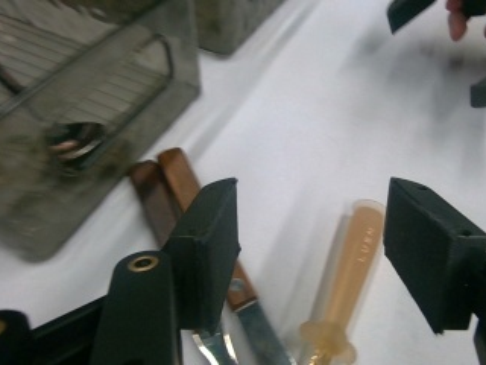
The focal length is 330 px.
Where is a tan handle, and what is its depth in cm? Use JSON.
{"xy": [366, 222], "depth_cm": 17.2}
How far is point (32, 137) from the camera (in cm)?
12.3
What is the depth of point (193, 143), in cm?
21.0
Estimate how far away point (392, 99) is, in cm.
25.9
